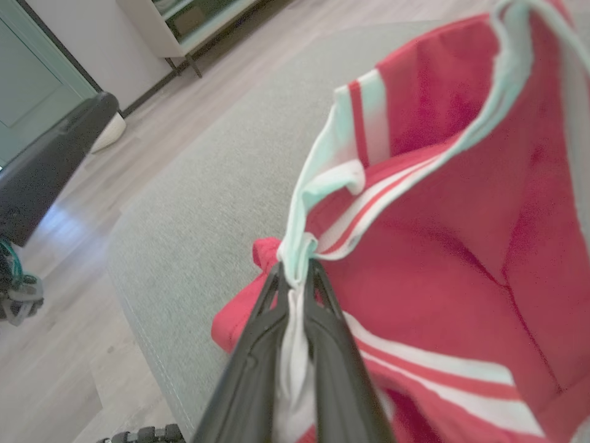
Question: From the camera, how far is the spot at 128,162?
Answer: 5.6 feet

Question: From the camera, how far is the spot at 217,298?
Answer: 0.8 feet

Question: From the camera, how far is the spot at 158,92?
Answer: 7.5 feet

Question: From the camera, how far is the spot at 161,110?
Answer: 6.6 feet

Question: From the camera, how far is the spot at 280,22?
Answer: 7.0 feet

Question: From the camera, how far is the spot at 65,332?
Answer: 3.4 feet

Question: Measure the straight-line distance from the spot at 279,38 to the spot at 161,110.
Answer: 2.9 feet

